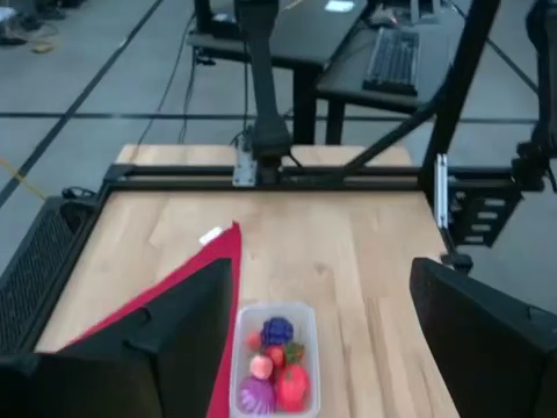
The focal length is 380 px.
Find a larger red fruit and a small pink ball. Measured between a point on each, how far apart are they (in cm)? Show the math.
Larger red fruit: pixel (294, 383), depth ≈ 51.5 cm
Small pink ball: pixel (260, 365), depth ≈ 52.0 cm
Difference in the image plane ≈ 5.2 cm
Depth difference = 52.0 - 51.5 = 0.5 cm
Distance = sqrt(difference in the image plane^2 + depth difference^2) = sqrt(5.2^2 + 0.5^2) = 5.2 cm
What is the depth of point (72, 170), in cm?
230.1
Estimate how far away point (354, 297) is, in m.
0.670
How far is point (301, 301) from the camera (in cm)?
66.3
